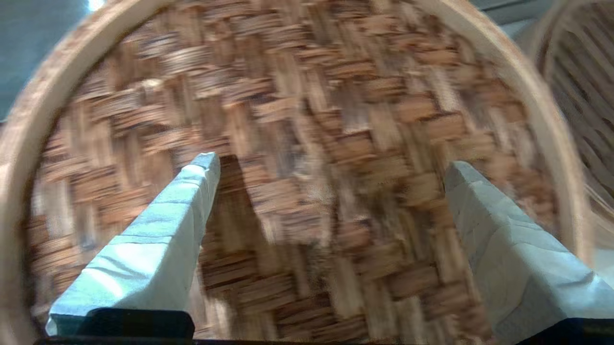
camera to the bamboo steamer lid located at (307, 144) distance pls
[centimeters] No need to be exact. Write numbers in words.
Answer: fifteen centimetres
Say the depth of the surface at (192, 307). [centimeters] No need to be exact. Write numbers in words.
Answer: thirteen centimetres
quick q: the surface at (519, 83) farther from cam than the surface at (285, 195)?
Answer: yes
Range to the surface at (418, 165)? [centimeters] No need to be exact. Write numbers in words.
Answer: fifteen centimetres
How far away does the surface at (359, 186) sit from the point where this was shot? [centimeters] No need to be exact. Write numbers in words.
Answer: fourteen centimetres
